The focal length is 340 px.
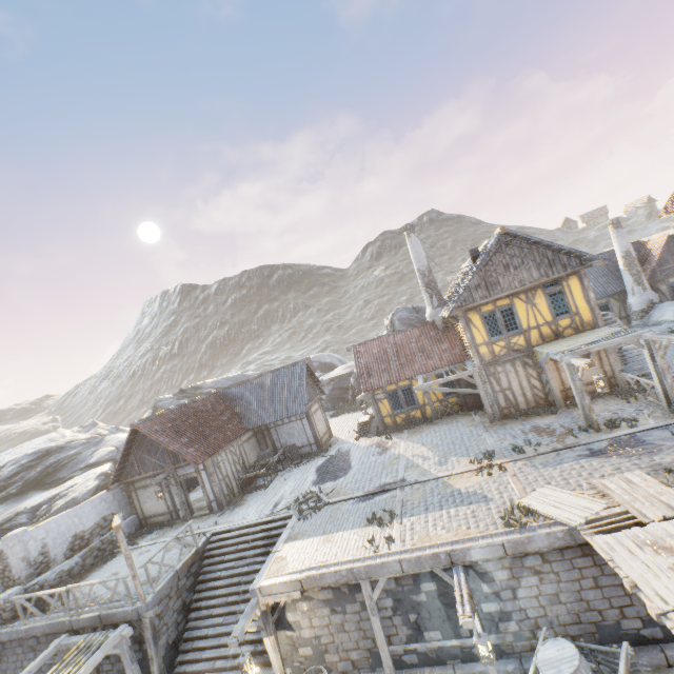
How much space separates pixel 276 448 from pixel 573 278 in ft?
64.4

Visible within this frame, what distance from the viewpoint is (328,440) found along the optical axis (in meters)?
23.7

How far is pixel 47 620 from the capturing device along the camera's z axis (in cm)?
1316

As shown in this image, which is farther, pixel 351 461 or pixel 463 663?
pixel 351 461

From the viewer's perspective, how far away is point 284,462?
2142 centimetres

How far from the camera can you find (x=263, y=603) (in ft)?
35.0

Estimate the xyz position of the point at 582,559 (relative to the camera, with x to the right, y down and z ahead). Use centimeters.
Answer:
(634, 574, 869)

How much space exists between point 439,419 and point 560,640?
508 inches

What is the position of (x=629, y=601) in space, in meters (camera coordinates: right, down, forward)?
(7.24, 6.56, 8.35)

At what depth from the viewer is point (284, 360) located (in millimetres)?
72812

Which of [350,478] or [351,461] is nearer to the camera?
[350,478]

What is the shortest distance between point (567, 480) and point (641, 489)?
2.04 m

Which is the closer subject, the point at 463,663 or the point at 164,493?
the point at 463,663

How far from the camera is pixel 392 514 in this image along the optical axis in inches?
464

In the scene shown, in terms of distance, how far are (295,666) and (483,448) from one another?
10301 millimetres

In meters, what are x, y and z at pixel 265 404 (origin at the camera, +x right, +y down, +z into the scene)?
(-4.82, 4.61, 22.86)

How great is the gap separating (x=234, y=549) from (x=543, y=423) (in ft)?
48.3

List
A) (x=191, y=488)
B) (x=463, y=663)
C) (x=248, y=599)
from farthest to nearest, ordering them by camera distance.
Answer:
(x=191, y=488), (x=248, y=599), (x=463, y=663)

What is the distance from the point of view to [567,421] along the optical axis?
14.4 m

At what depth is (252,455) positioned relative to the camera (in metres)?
21.9

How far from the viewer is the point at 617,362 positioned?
15.3 metres

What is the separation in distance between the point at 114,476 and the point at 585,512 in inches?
831

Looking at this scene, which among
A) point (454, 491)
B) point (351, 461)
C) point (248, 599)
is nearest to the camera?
point (454, 491)
